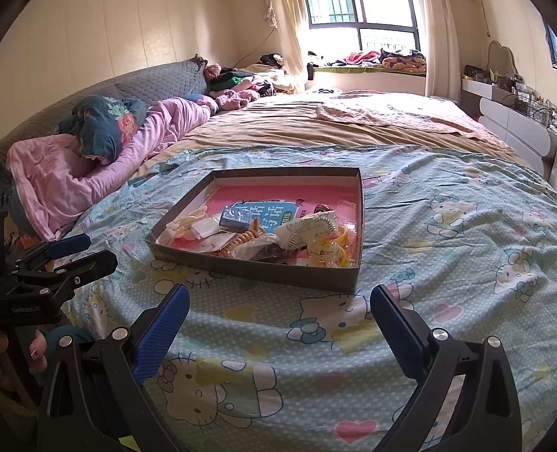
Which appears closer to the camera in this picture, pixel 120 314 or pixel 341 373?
pixel 341 373

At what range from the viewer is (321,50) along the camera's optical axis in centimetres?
241.7

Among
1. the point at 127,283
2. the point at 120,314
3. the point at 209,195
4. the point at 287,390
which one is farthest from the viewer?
the point at 209,195

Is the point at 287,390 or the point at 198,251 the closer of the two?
the point at 287,390

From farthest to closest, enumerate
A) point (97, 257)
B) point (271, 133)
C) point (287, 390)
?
point (271, 133) > point (287, 390) > point (97, 257)

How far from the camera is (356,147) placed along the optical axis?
0.53m

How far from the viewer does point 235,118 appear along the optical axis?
1183mm

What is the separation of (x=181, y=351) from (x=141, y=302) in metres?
0.12

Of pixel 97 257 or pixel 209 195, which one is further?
pixel 209 195

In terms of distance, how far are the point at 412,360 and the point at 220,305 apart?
214 millimetres

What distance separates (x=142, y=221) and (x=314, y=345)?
0.42 m

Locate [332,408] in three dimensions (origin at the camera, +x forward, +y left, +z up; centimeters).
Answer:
(13.0, -4.3, -14.5)

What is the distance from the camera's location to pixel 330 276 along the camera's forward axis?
0.718 ft

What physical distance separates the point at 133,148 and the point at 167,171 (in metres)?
0.25

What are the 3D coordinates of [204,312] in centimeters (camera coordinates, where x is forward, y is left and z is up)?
(22.9, 8.3, -9.7)

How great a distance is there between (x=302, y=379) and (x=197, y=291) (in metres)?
0.17

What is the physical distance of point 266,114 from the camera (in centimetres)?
108.9

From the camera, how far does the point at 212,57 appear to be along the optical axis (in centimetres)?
205.4

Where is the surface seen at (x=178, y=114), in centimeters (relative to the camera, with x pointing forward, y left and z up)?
(98.7, 52.7, 58.2)

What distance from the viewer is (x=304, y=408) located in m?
0.14

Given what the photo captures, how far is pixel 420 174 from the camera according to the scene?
37.8cm

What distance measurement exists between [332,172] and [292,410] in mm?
360

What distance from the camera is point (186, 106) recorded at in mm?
1042
